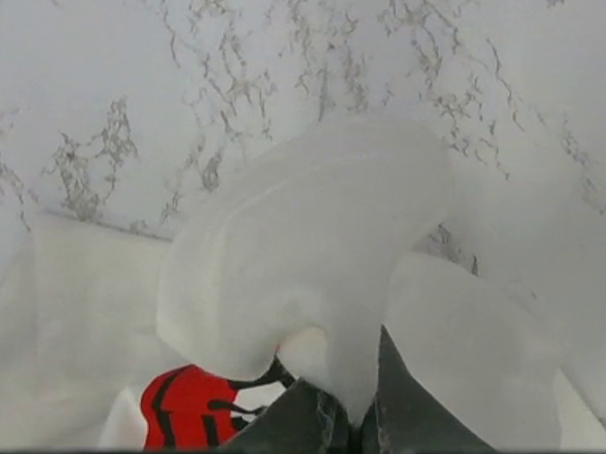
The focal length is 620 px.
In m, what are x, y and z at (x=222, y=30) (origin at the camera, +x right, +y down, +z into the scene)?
(-0.057, -0.142, 0.462)

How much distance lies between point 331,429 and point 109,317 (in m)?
0.380

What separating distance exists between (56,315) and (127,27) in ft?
0.715

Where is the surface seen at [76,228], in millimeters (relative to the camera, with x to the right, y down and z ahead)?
(-160, 2, 458)

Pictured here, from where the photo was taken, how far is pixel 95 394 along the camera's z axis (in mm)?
428

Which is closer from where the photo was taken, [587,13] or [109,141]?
[587,13]

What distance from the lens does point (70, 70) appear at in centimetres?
48.8

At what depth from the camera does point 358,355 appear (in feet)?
0.385

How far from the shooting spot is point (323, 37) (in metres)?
0.441

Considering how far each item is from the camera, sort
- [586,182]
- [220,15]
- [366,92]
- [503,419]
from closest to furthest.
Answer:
[503,419]
[586,182]
[366,92]
[220,15]

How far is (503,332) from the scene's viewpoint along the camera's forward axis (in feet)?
1.153

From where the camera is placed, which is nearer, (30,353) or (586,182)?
(586,182)

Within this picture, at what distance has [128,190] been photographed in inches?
17.87

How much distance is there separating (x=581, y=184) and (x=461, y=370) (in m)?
0.142

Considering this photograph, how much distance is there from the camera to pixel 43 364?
44.3 cm

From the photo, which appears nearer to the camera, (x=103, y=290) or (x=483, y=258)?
(x=483, y=258)

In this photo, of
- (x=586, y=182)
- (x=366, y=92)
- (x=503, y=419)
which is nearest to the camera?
(x=503, y=419)

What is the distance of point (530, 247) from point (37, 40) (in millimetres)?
400

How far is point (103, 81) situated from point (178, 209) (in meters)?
0.119

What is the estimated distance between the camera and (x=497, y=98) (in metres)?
0.399

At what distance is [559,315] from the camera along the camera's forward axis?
361mm

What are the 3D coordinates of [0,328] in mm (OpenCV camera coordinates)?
(-213, 72, 457)

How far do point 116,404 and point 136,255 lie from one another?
0.330 feet
